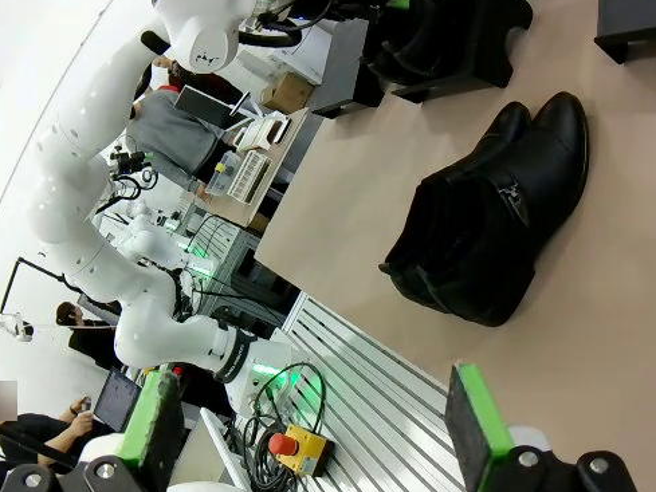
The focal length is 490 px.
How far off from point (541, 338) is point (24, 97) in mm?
5415

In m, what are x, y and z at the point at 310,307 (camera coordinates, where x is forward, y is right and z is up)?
(1.149, -0.041, -0.147)

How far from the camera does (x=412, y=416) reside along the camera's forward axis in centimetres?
70.4

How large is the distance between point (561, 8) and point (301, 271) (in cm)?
65.8

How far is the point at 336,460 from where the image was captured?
79.6 cm

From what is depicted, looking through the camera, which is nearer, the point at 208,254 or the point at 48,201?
the point at 48,201

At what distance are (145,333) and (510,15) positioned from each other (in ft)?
2.795

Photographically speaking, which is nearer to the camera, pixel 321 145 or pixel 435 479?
pixel 435 479

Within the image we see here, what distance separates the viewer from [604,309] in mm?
371

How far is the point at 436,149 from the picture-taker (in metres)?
0.728

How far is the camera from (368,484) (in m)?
0.695

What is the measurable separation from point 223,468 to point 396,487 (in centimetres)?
50.3

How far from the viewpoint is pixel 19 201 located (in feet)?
14.594

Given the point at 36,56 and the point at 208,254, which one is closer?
the point at 208,254

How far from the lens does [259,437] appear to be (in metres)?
1.015

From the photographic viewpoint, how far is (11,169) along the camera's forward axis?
14.296 feet

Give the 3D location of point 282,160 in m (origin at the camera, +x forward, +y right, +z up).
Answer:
(2.103, -0.198, 0.377)

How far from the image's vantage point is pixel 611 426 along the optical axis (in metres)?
0.314

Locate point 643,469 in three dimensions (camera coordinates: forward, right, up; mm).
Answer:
(273, 231, -160)

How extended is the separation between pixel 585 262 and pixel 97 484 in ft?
1.428

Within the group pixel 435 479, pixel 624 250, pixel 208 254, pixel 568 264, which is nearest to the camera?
pixel 624 250

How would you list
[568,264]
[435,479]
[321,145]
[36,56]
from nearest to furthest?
[568,264] < [435,479] < [321,145] < [36,56]

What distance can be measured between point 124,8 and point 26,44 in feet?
3.773
